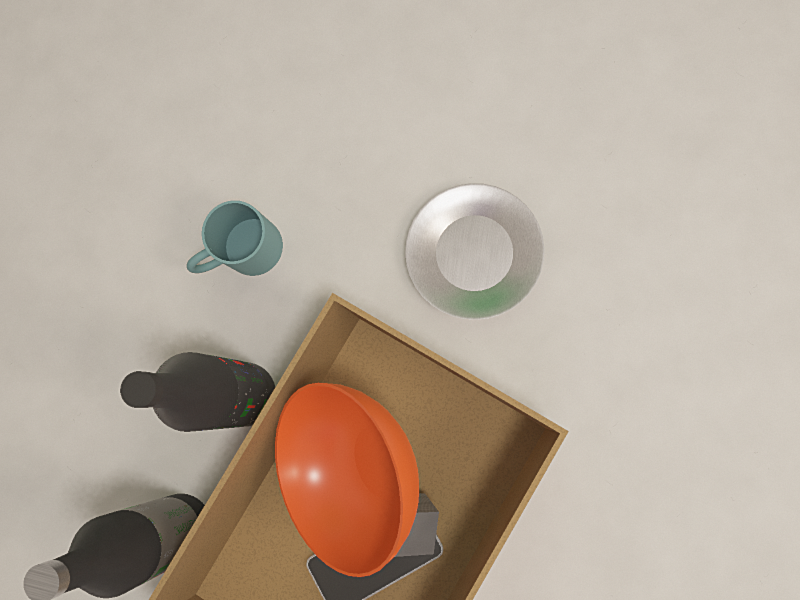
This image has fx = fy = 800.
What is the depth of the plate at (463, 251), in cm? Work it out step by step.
True size ≈ 15.9 cm
Opposite edges: (405, 251), (543, 251)
Size in the image = 543 − 405 = 138 px
Depth = focal length × true size / size in the image = 800 × 15.9 / 138 = 92.2 cm
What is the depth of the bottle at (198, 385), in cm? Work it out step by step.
True size ≈ 7.2 cm
Opposite edges: (198, 353), (198, 430)
Size in the image = 430 − 353 = 77 px
Depth = focal length × true size / size in the image = 800 × 7.2 / 77 = 74.8 cm
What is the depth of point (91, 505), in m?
0.948
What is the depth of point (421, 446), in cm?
91.6
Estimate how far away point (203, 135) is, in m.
0.995
